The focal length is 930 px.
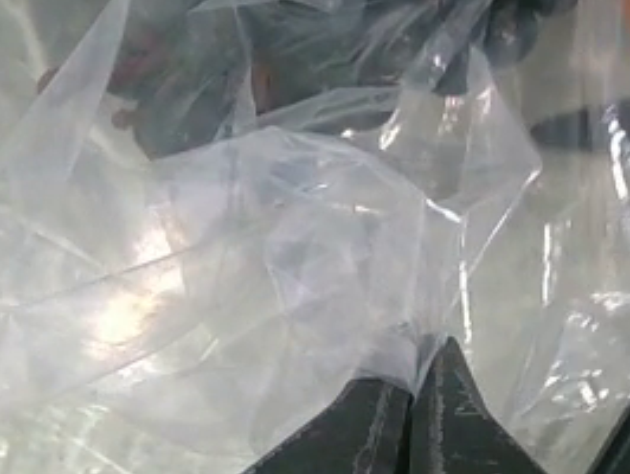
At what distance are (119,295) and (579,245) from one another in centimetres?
12.2

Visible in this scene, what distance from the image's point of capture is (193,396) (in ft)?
0.884

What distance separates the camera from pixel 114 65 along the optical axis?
0.759 feet

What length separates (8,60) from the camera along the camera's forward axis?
0.230 metres

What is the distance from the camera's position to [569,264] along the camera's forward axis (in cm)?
20.3

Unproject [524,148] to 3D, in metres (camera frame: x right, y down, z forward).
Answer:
(0.044, -0.019, 0.190)

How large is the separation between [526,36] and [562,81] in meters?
0.013

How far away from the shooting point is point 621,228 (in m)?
0.200

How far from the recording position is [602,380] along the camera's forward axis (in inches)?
8.48

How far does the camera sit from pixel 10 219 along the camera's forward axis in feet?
0.793

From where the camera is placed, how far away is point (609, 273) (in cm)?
20.5

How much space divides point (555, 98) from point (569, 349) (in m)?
0.061

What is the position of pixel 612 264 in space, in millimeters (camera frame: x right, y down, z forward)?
(68, 6, 204)

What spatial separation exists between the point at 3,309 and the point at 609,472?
0.209 m

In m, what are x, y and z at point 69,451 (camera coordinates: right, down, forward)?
(-0.066, 0.059, 0.266)

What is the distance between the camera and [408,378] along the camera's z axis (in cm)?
12.0

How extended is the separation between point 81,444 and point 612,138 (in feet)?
0.544
